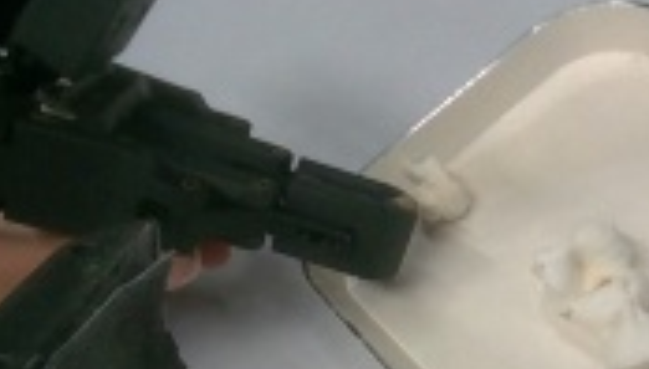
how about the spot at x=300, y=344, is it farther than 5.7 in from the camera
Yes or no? yes
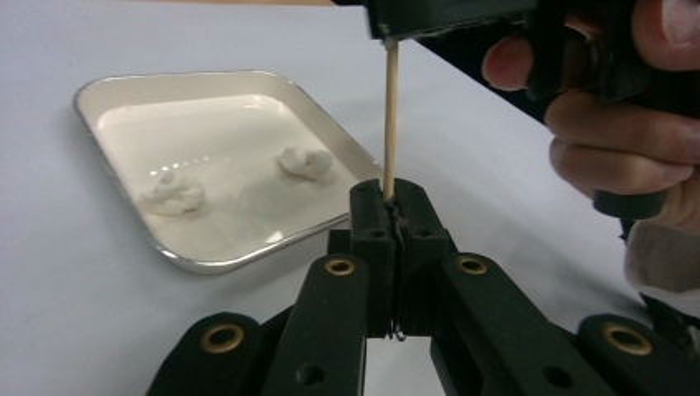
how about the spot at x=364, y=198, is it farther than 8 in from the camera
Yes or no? no
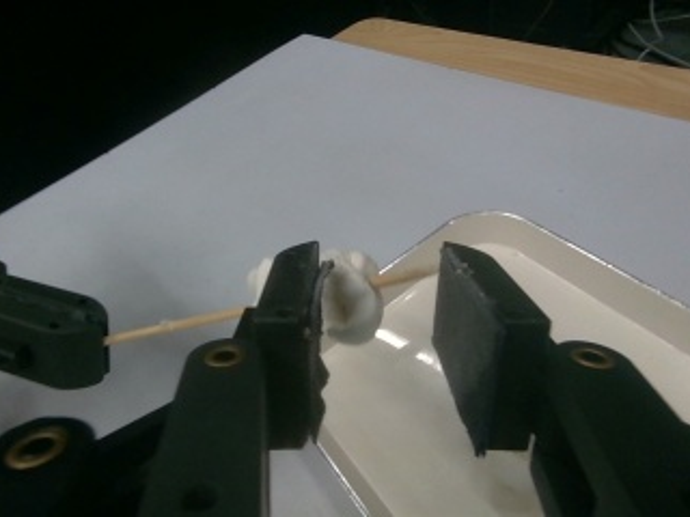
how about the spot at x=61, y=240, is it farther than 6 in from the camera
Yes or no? yes
